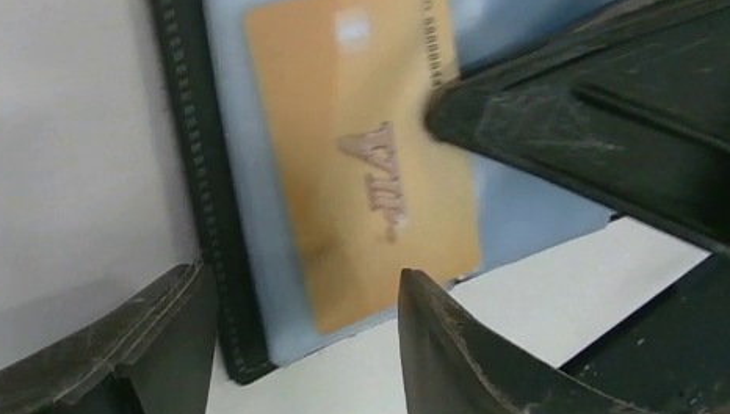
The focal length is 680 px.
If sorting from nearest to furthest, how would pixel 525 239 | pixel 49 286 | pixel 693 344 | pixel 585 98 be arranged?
pixel 49 286, pixel 585 98, pixel 525 239, pixel 693 344

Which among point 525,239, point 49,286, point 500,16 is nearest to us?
point 49,286

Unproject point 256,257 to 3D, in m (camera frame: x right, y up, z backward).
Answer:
(-0.027, -0.012, -0.163)

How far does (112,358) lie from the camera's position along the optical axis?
0.293 feet

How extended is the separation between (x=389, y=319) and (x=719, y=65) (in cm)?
10.5

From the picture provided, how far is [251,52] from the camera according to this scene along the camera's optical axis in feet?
0.497

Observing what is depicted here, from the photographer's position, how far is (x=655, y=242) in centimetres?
27.4

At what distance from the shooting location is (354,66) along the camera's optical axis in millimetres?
163

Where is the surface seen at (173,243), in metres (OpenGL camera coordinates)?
(-0.045, -0.009, -0.157)

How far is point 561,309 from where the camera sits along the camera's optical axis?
251mm

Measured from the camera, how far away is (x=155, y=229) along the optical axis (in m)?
0.154

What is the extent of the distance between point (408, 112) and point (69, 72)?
8.1 cm

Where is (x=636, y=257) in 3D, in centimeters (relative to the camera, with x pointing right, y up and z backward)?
(10.5, -2.0, -26.9)

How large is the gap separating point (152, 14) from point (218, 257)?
2.24 inches

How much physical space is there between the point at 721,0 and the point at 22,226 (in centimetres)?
15.7

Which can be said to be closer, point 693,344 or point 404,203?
point 404,203

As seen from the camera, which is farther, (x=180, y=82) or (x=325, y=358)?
(x=325, y=358)

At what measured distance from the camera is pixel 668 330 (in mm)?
295

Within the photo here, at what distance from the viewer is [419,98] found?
0.175 metres

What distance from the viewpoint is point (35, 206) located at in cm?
13.7

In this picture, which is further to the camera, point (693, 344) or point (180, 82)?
point (693, 344)

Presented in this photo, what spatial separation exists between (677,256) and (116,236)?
0.229 m
